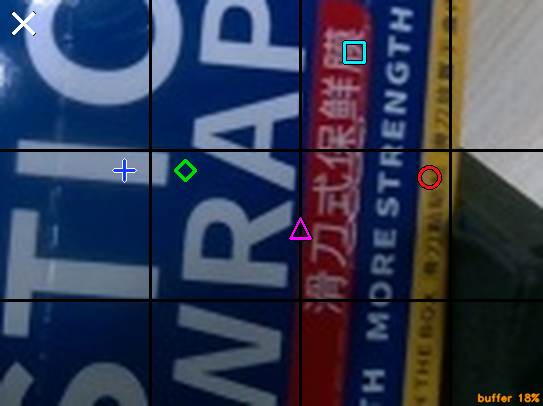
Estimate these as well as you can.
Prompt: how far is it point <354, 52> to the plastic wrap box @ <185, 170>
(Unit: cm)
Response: 1.6cm

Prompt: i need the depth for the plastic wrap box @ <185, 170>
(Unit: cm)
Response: 5.9cm

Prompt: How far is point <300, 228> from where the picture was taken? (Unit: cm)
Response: 6.3cm

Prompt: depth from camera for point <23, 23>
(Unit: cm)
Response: 5.5cm

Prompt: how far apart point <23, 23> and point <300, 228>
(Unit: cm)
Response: 2.6cm

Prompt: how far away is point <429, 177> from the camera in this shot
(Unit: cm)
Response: 6.8cm

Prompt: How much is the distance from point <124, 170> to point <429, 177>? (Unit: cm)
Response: 2.5cm

